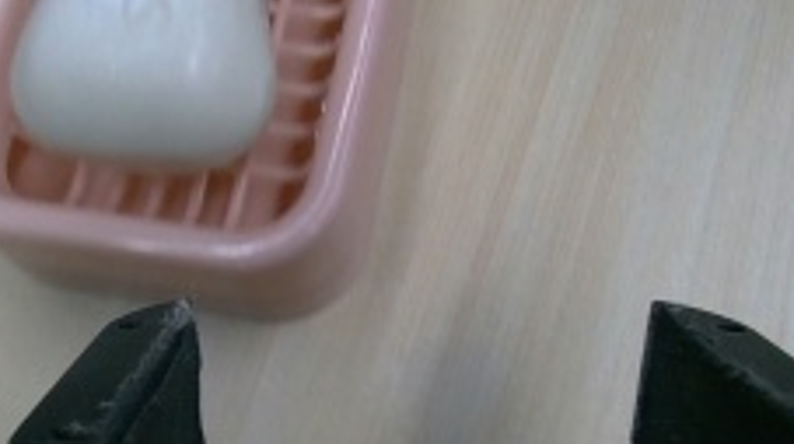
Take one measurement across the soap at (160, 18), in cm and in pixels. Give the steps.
Actual span: about 4.2 cm
Opposite edges: (39, 1), (271, 35)
Span in the image = sqrt((271 - 39)^2 + (35 - 1)^2) = 234 px
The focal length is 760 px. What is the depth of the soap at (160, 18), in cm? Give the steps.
Distance from the camera = focal length * actual span / span in the image = 760 * 4.2 / 234 = 13.6 cm
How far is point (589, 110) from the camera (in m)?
0.175
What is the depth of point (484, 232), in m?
0.170
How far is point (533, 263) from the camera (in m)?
0.167
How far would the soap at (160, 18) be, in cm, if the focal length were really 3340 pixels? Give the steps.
Distance from the camera = focal length * actual span / span in the image = 3340 * 4.2 / 234 = 59.9 cm
